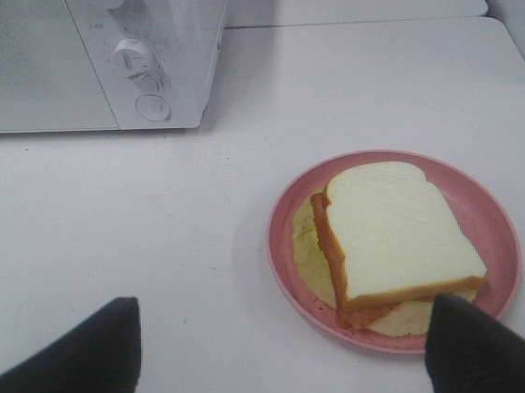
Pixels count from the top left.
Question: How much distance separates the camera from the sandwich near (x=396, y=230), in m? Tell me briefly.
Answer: Looks like 0.377 m.

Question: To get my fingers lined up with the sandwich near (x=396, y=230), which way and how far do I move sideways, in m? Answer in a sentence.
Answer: My estimate is 0.095 m to the right.

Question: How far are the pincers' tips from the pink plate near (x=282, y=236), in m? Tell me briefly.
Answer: Approximately 0.302 m.

